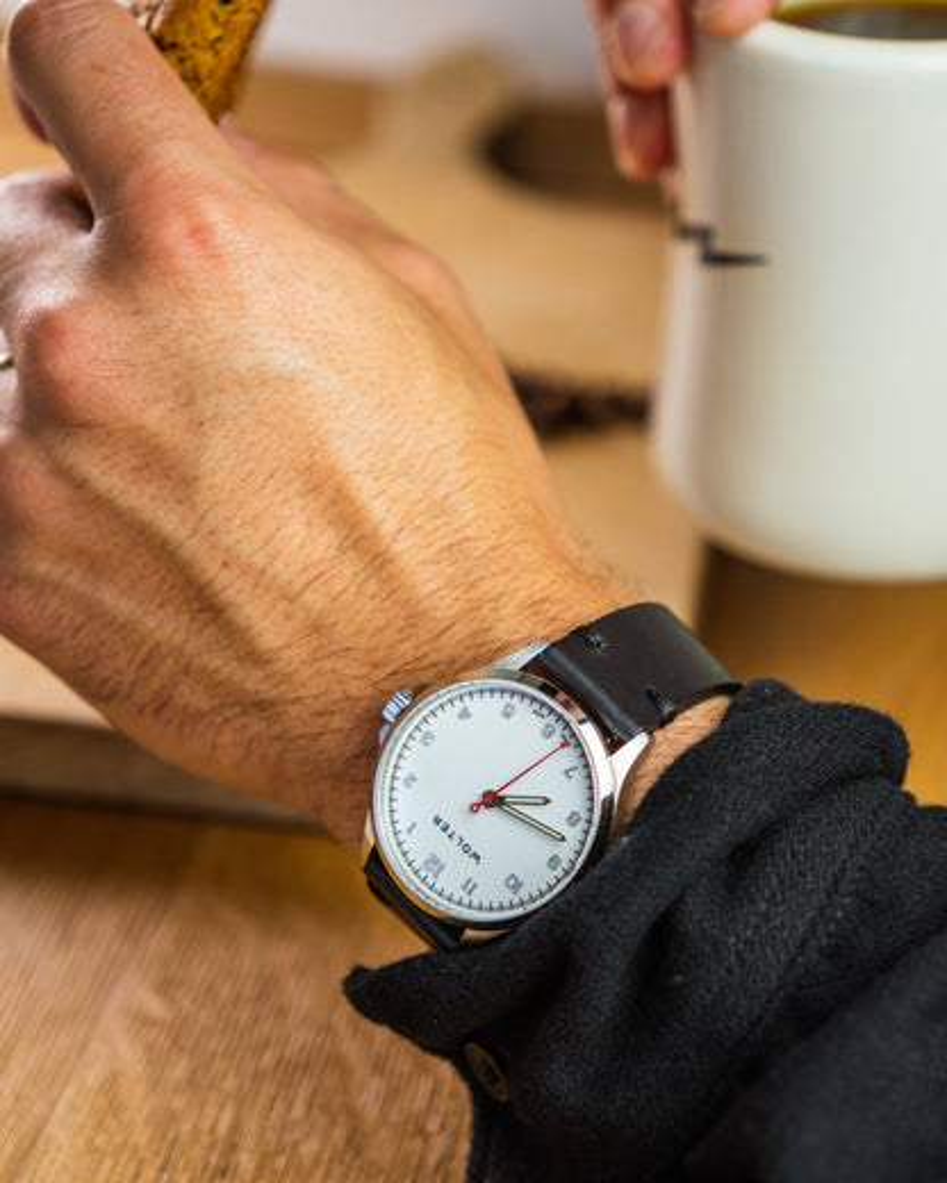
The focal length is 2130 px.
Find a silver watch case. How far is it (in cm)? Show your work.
Position in the image: (595, 747)
Opposite edges: (365, 861), (645, 731)
Size in the image = sqrt((645 - 365)^2 + (861 - 731)^2) = 309 px
Real size ≈ 4.7 cm
Distance = focal length * real size / size in the image = 2130 * 4.7 / 309 = 32.4 cm
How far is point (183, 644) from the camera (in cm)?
34.8
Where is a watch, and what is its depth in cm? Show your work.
Position in the image: (524, 772)
Opposite edges: (383, 899), (679, 622)
Size in the image = sqrt((679 - 383)^2 + (899 - 622)^2) = 405 px
Real size ≈ 6.2 cm
Distance = focal length * real size / size in the image = 2130 * 6.2 / 405 = 32.6 cm
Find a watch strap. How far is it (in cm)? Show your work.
Position in the image: (633, 669)
Opposite edges: (526, 665), (731, 674)
Size in the image = sqrt((731 - 526)^2 + (674 - 665)^2) = 205 px
Real size ≈ 3.2 cm
Distance = focal length * real size / size in the image = 2130 * 3.2 / 205 = 33.2 cm
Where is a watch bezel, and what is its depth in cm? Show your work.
Position in the image: (597, 781)
Opposite edges: (399, 890), (586, 713)
Size in the image = sqrt((586 - 399)^2 + (890 - 713)^2) = 257 px
Real size ≈ 3.9 cm
Distance = focal length * real size / size in the image = 2130 * 3.9 / 257 = 32.3 cm
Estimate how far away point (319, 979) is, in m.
0.35
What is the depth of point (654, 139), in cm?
43.0
